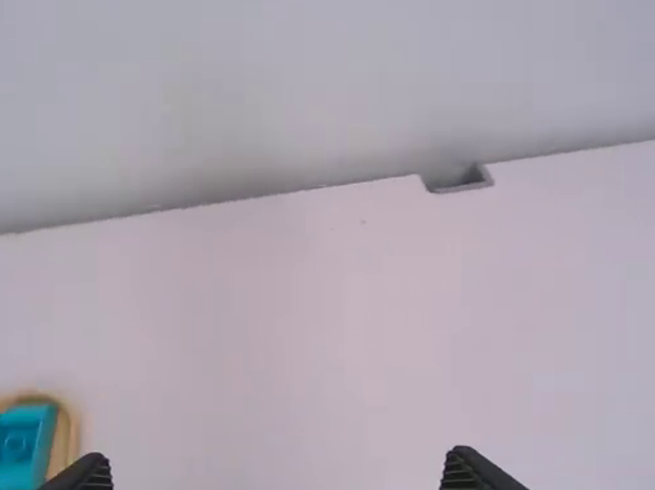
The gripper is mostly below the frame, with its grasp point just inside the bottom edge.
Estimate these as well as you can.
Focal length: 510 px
Does the teal block at pixel (x=20, y=451) lie on the left-hand or right-hand side of the gripper?
[1] left [2] right
1
The teal block at pixel (x=20, y=451) — how far ahead of the fingertips along the approach axis?
[1] 3.1 inches [2] 6.6 inches
2
